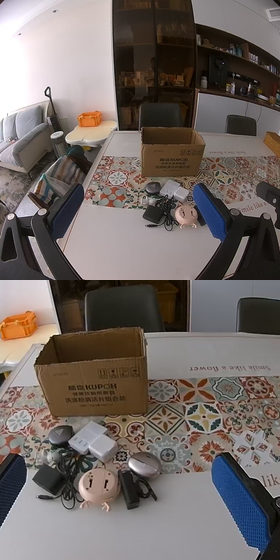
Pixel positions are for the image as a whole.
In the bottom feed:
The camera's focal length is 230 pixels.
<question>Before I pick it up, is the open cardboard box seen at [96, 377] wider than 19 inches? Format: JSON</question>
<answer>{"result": false}</answer>
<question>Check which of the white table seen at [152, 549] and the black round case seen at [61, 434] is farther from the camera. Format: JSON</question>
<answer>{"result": "black round case"}</answer>
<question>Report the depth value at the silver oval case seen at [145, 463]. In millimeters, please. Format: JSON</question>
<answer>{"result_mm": 379}</answer>
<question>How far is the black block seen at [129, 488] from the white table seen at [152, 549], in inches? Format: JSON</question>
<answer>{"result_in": 4.3}</answer>
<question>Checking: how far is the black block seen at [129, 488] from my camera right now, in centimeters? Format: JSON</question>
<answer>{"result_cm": 34.7}</answer>
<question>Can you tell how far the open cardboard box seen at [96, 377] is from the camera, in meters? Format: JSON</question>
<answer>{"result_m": 0.452}</answer>
